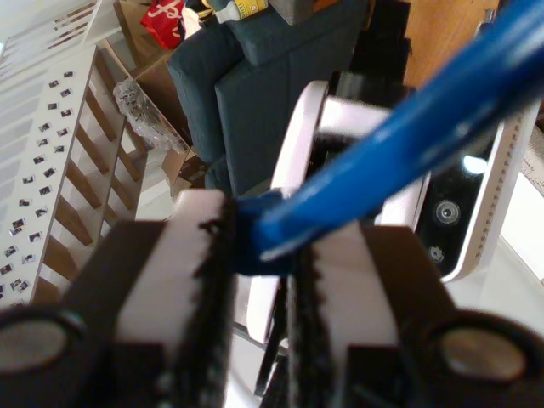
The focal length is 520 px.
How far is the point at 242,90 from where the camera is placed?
1934mm

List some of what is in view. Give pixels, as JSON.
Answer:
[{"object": "cable", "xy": [408, 144]}]

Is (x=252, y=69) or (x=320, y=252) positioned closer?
(x=320, y=252)

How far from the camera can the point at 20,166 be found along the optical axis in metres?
2.897

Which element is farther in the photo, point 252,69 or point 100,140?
point 100,140

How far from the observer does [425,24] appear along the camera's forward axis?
1.969 metres

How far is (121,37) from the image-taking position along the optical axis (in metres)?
3.171

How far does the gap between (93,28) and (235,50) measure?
1332 millimetres

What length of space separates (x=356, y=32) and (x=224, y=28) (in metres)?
0.589

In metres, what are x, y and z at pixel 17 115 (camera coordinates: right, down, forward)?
(-1.446, -0.483, 2.893)

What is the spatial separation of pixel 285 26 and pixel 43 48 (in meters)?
1.570

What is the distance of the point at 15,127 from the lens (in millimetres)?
2901

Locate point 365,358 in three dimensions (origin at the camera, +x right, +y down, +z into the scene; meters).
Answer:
(0.010, 0.018, 0.060)

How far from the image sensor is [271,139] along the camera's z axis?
2.343m

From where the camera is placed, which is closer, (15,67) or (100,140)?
(15,67)

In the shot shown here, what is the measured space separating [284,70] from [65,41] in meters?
1.450

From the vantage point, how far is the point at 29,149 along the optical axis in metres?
2.929

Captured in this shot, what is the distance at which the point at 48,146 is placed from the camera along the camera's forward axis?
2.969 meters
